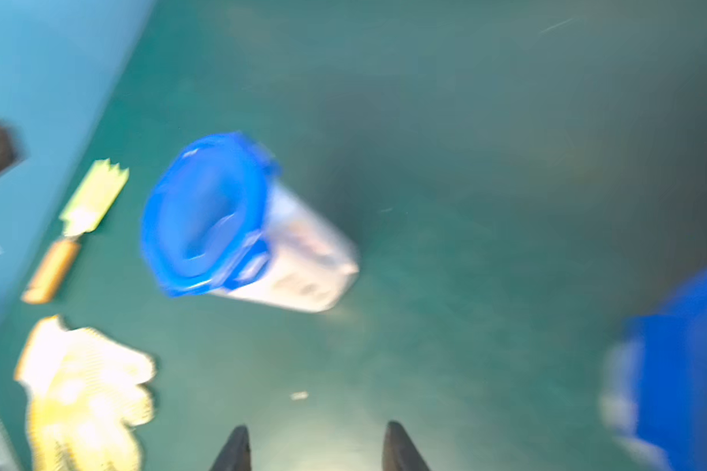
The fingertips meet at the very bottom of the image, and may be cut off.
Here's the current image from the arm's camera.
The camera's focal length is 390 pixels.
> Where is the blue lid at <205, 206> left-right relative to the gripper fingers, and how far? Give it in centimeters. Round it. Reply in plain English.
Relative to the jaws, the side-to-side position of the blue lid at <205, 206> is 6 cm to the left.
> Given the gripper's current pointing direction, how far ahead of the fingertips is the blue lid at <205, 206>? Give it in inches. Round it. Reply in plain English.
The blue lid at <205, 206> lies ahead of the gripper tips, along the gripper axis, by 6 in.
